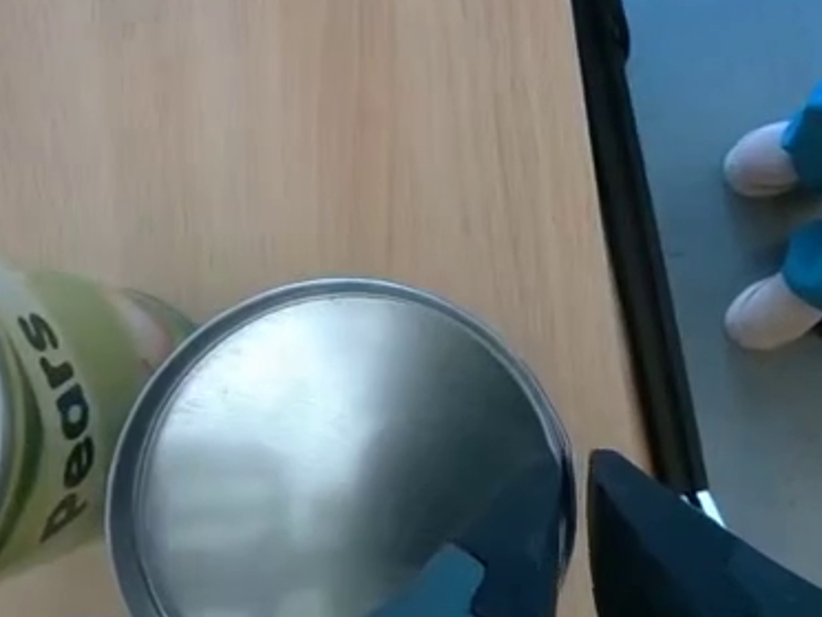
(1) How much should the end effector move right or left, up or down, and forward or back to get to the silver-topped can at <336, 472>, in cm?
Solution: left: 3cm, up: 0cm, back: 1cm
